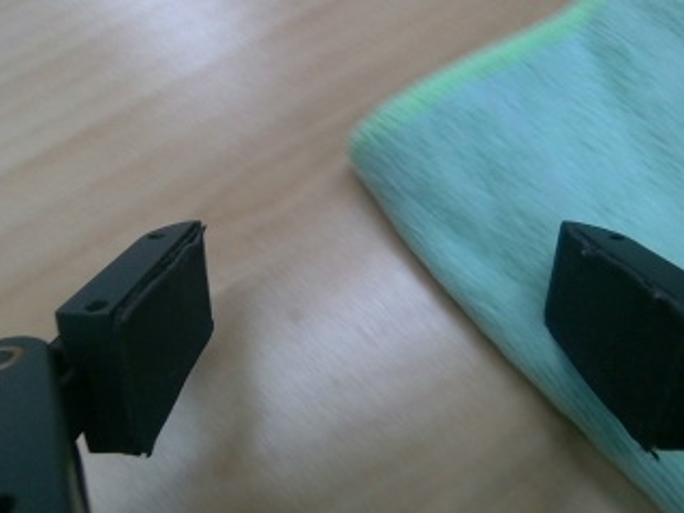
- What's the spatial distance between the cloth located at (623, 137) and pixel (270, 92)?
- 0.099 m
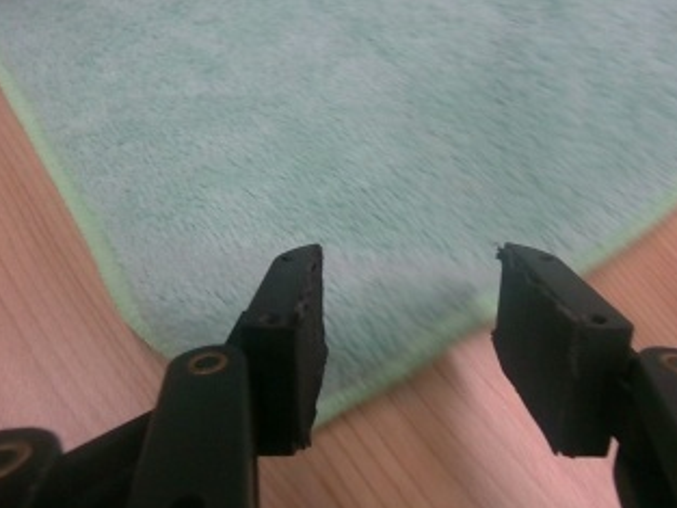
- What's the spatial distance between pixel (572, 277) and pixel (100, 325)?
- 0.135 m
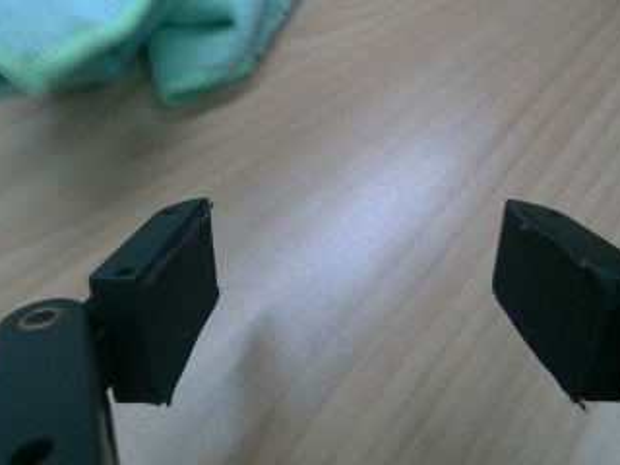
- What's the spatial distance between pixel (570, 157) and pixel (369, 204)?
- 0.085 m
